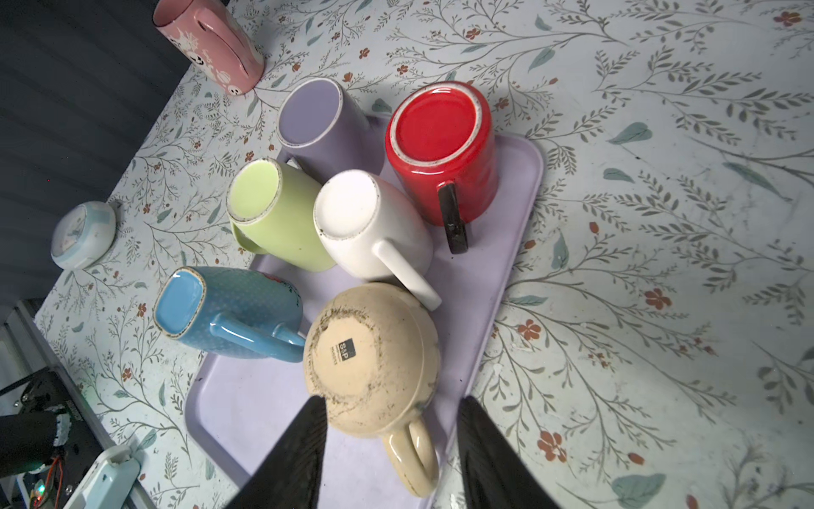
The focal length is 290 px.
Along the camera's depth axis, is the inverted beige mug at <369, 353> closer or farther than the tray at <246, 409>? closer
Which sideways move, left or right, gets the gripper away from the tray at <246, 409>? right
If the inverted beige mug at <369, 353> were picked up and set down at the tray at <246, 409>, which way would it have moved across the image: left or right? left
